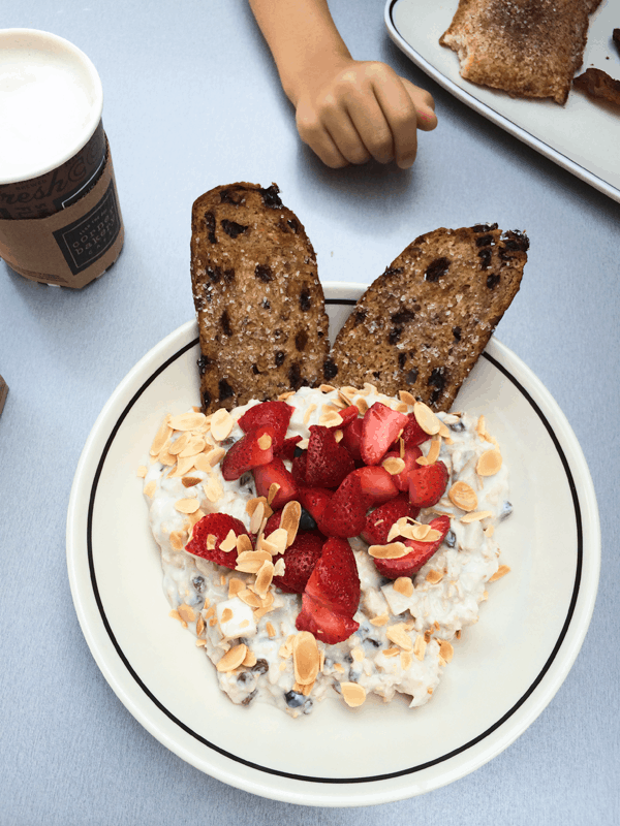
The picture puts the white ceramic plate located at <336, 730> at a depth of 41.9 cm.
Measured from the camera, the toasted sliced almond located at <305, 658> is 40.6 cm away.
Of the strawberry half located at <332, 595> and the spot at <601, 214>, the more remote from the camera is the spot at <601, 214>.
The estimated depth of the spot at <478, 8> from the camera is 57.5 cm.
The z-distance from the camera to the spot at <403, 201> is 58.2 cm.
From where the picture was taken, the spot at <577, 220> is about 58.3 cm away.
